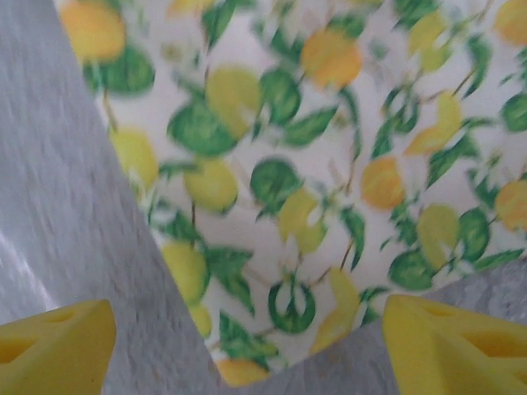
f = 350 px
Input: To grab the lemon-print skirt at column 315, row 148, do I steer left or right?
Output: right
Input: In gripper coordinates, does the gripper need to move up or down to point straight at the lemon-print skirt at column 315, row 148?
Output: up
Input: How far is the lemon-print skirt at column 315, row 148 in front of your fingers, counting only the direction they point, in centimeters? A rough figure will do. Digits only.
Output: 6
